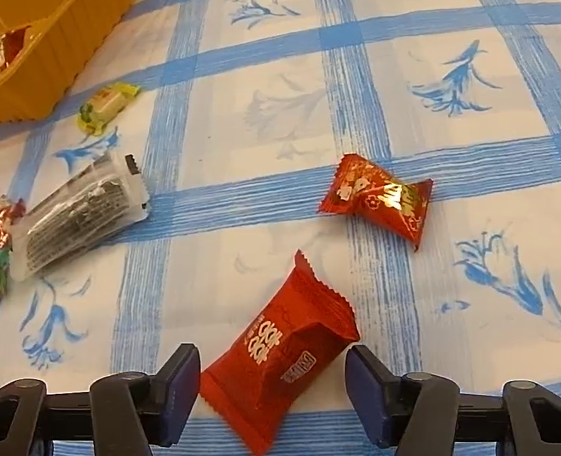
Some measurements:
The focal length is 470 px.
Tell me how much more distant the orange tray @ 70,18 is than the small red candy @ 377,198.
A: 0.02 meters
B: 0.01 meters
C: 0.11 meters
D: 0.05 meters
C
Depth check: which is nearer the camera, the yellow-green candy @ 108,106 or the larger red packet @ 283,354?
A: the larger red packet
B: the yellow-green candy
A
depth of pixel 220,67
A: 0.29 meters
B: 0.64 meters
C: 0.13 meters
A
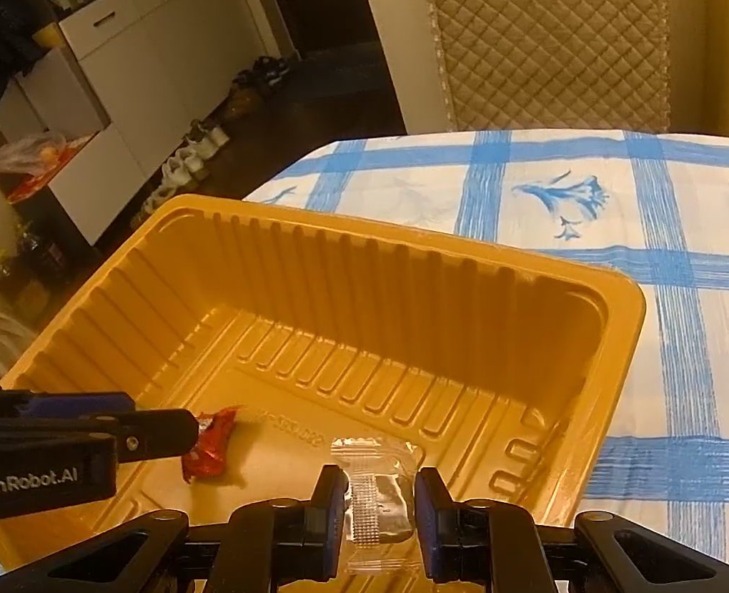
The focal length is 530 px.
Tell me how much more distant pixel 130,11 is than pixel 206,257.
A: 3.37 meters
B: 0.33 meters
C: 0.72 meters
D: 1.56 meters
D
Depth check: which is nearer the camera, pixel 264,531 or pixel 26,435?
A: pixel 26,435
B: pixel 264,531
B
depth of pixel 68,197
A: 1.75 meters
B: 0.94 meters
A
